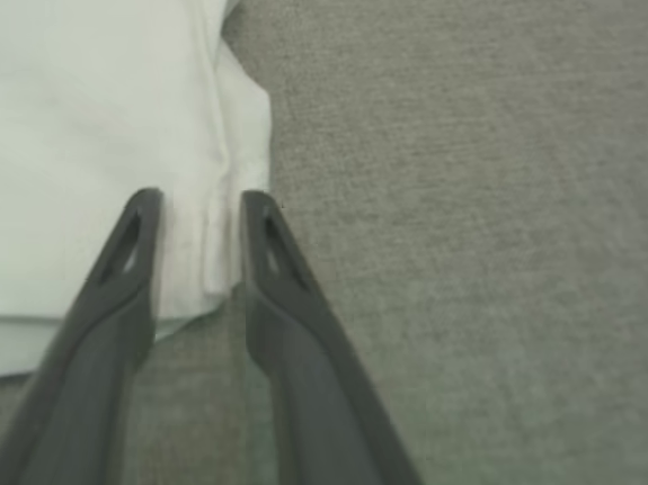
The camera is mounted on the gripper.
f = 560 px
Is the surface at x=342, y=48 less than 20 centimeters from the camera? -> Yes
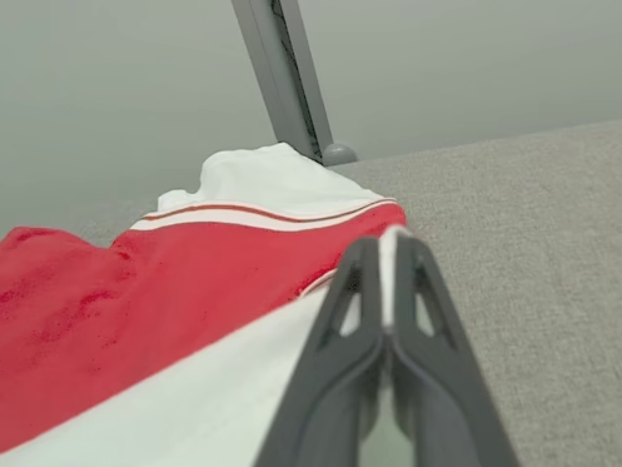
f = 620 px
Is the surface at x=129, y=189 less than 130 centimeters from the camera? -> Yes
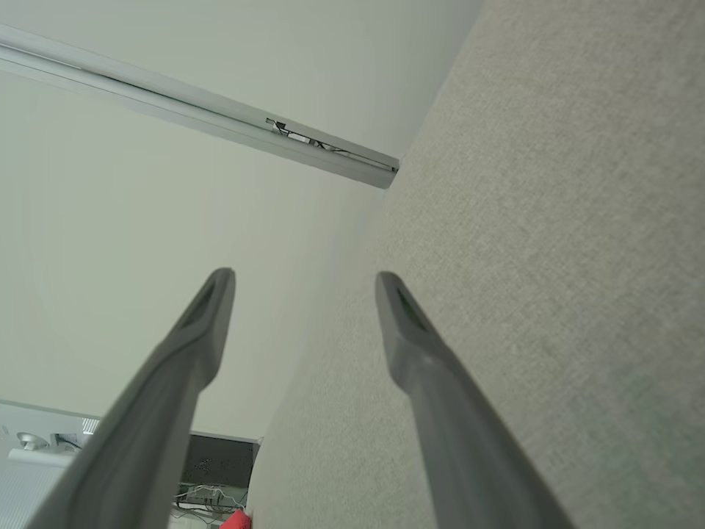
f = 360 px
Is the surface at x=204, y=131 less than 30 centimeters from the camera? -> No
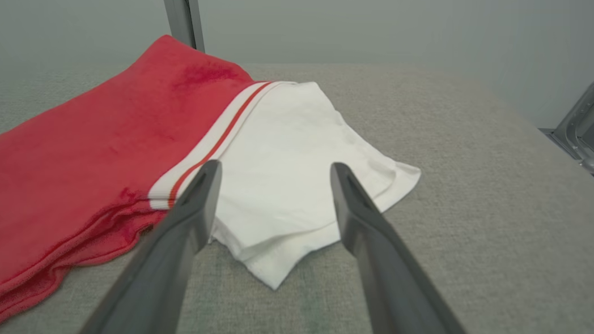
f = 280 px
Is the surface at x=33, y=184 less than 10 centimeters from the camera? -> No
